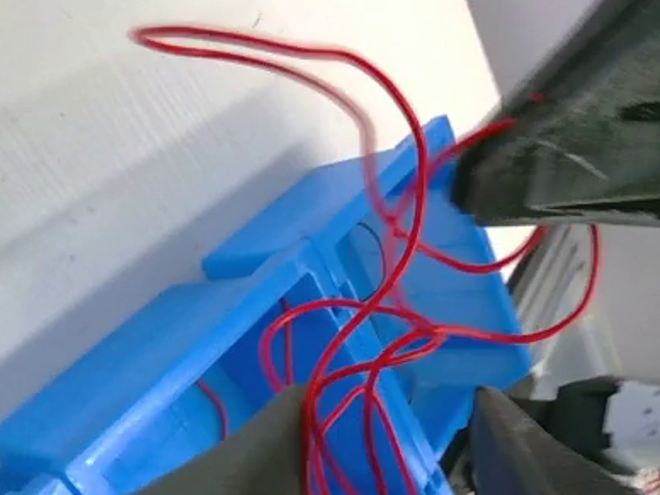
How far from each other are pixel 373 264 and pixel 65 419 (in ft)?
0.890

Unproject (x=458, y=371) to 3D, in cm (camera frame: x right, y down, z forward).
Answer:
(10.4, 10.0, 52.6)

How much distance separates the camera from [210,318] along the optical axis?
29.1 cm

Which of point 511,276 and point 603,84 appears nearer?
point 603,84

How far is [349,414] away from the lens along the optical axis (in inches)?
14.63

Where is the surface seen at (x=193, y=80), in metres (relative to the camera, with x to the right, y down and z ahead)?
(-0.080, -0.098, 0.421)

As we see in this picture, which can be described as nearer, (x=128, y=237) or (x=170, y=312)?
(x=170, y=312)

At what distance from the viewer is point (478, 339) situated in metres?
0.497

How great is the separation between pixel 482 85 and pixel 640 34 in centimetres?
58.2

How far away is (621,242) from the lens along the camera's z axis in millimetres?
808

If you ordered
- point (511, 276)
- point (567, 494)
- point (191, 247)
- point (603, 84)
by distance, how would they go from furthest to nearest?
point (511, 276) > point (191, 247) > point (603, 84) > point (567, 494)

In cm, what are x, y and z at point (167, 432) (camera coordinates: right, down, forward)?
(-9.1, 10.5, 37.8)

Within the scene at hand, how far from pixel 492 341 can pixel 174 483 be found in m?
0.429

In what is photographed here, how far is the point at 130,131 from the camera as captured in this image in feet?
1.267

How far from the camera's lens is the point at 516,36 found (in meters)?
0.729

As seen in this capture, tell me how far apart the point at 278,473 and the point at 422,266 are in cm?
39.1

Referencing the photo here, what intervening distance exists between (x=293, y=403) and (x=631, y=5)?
0.344 feet

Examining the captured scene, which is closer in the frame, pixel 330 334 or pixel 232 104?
pixel 330 334

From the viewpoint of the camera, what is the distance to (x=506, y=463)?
3.80 inches

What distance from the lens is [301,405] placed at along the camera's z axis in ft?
0.424

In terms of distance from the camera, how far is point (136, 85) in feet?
1.286

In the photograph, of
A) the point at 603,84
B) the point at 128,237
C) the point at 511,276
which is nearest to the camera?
the point at 603,84

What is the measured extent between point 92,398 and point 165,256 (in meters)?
0.114
